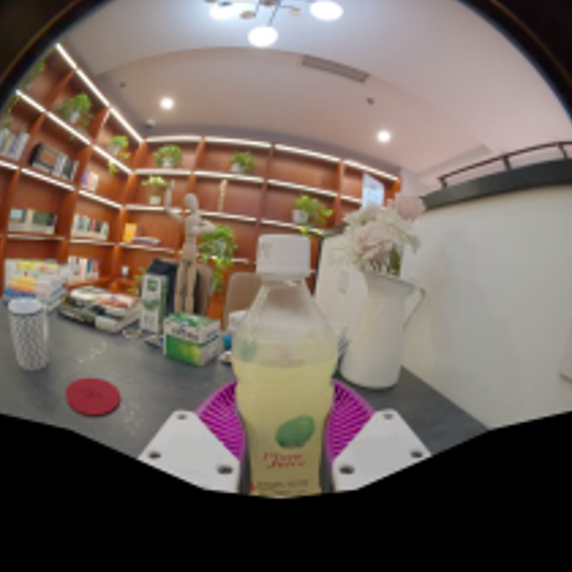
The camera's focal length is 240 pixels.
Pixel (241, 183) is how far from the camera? 244.7 cm.
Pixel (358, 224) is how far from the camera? 48.0 cm.
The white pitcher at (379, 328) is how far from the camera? 39.5 cm.
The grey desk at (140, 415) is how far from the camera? 21.5 cm.
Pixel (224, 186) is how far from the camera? 237.8 cm.
